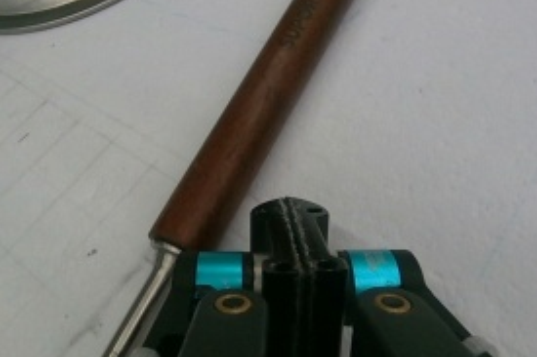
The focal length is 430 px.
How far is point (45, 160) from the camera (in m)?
0.145
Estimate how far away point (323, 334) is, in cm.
7.5
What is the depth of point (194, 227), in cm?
10.7
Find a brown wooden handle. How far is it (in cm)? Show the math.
Position in the image: (206, 198)
Edges: (233, 100), (280, 128)
Apparent span = sqrt((280 - 233)^2 + (128 - 100)^2) = 55 px
Physical span ≈ 1.6 cm
Depth = focal length * physical span / apparent span = 430 * 1.6 / 55 = 12.5 cm
